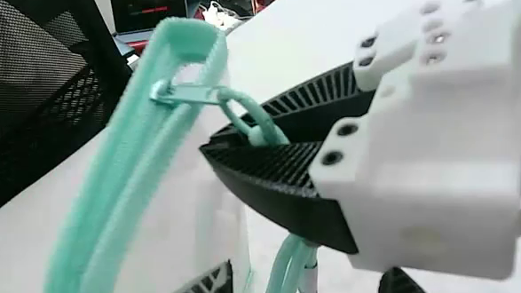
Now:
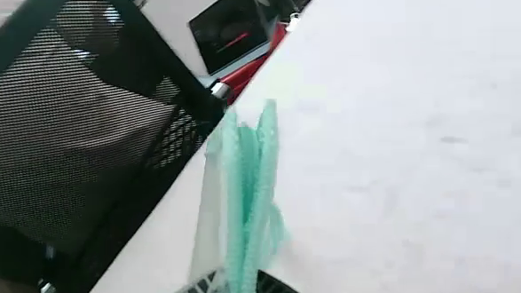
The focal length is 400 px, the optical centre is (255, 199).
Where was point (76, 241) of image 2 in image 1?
out of view
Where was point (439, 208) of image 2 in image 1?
hidden
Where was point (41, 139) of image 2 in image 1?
out of view
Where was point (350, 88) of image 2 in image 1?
hidden
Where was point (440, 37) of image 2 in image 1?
hidden
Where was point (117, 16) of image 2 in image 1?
out of view
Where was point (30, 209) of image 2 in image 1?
out of view
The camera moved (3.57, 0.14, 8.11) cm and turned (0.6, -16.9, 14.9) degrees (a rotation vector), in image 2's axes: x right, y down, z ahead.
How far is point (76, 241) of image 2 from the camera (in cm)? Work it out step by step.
Same point in image 1: out of view, so can't triangulate
Estimated depth ≈ 77.2 cm
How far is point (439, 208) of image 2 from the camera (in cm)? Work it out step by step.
Same point in image 1: hidden, so can't triangulate
Estimated depth ≈ 23.2 cm
